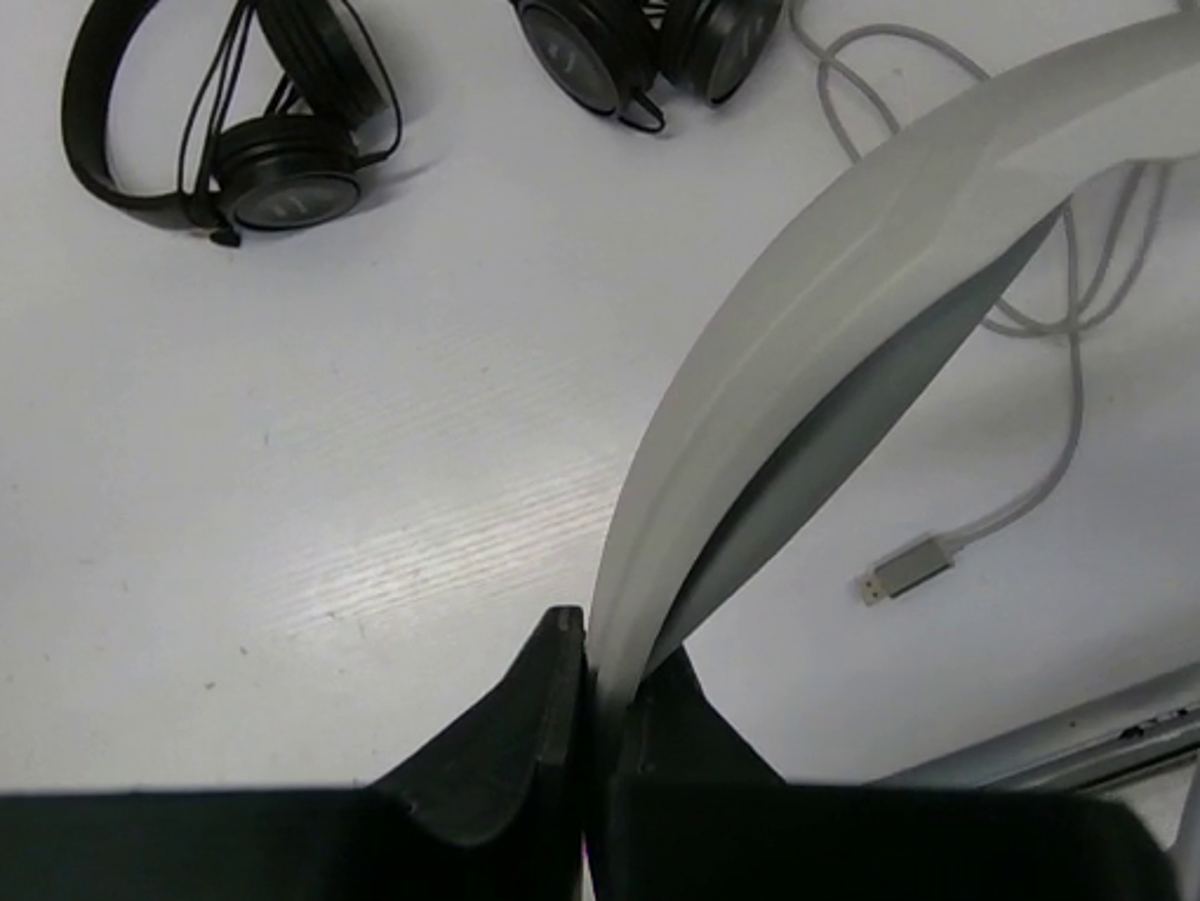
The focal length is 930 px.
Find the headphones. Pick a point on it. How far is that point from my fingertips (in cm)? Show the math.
Where the fingertips would meet: pixel (616, 634), depth ≈ 14.9 cm
Headphones: pixel (603, 29), depth ≈ 40.9 cm
Ahead = object depth − fingertip depth = 40.9 − 14.9 = 26.0 cm
Right of the fingertips ≈ -1.7 cm
Down from the fingertips ≈ -24.0 cm
Straight-line distance = √(ahead² + right² + down²) = √(26.0² + (-1.7)² + (-24.0)²) = 35.4 cm
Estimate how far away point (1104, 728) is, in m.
0.455
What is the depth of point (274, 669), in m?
0.478
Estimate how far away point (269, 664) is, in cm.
47.8
